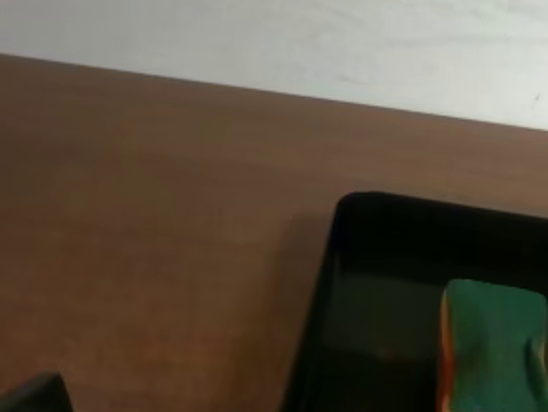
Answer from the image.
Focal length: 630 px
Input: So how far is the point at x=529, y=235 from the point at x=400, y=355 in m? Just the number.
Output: 0.120
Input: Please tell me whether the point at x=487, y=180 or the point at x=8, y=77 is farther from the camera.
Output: point at x=8, y=77
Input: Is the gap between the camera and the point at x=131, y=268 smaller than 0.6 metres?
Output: Yes.
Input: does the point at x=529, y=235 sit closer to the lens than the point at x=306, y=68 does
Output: Yes.
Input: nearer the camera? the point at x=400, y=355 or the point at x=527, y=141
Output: point at x=400, y=355
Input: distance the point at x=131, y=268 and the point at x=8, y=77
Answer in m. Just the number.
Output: 0.318
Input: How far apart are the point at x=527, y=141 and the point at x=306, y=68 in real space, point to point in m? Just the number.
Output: 0.226
